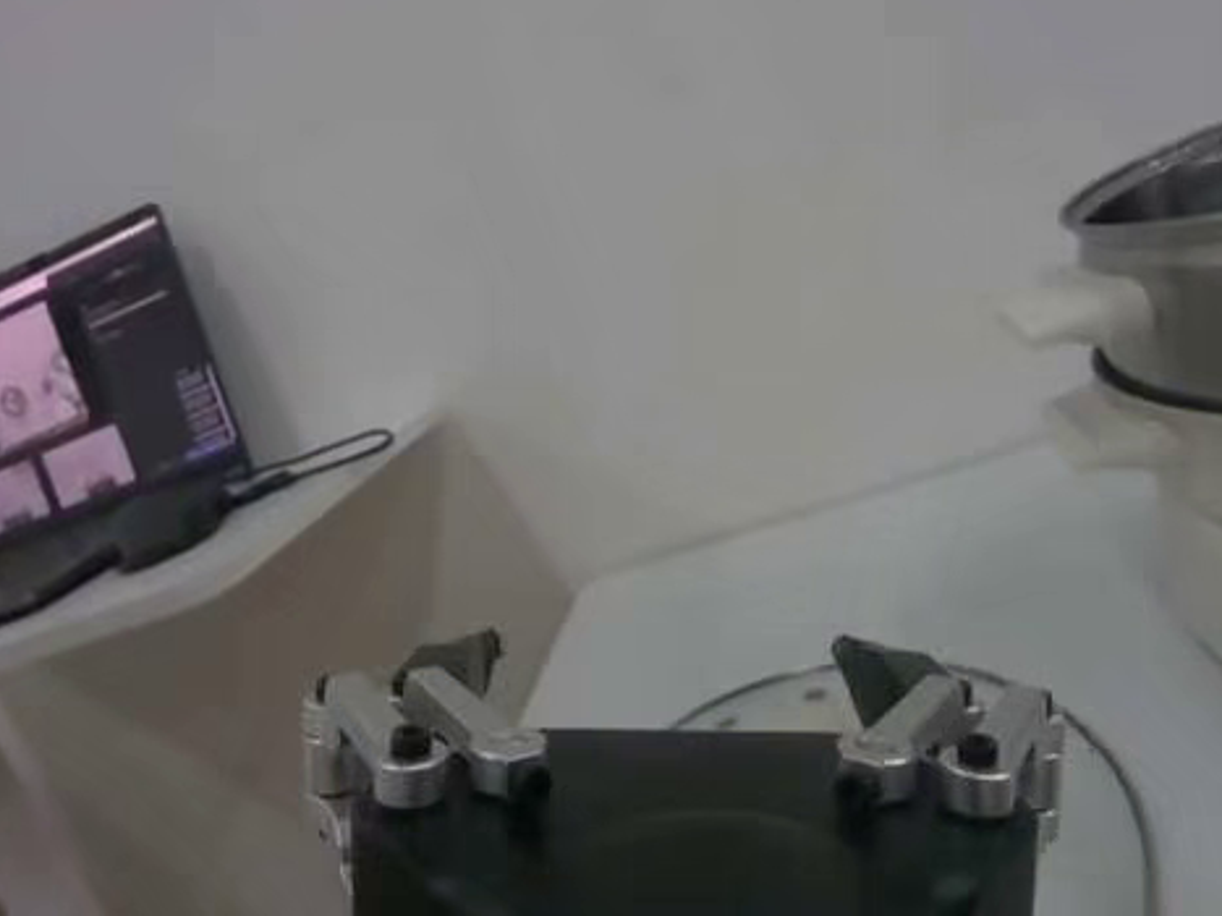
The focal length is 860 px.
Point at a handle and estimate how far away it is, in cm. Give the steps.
Location: (1079, 310)
Edges: (1000, 309), (1149, 303)
Span in pixels = sqrt((1149 - 1000)**2 + (309 - 303)**2) = 149 px
True span ~ 6.6 cm
Distance from the camera = focal length * true span / span in pixels = 860 * 6.6 / 149 = 38.1 cm
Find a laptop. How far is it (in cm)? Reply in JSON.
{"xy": [53, 372], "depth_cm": 84.4}
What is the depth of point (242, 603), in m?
0.906
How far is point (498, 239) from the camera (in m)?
0.748
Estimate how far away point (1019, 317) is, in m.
0.373
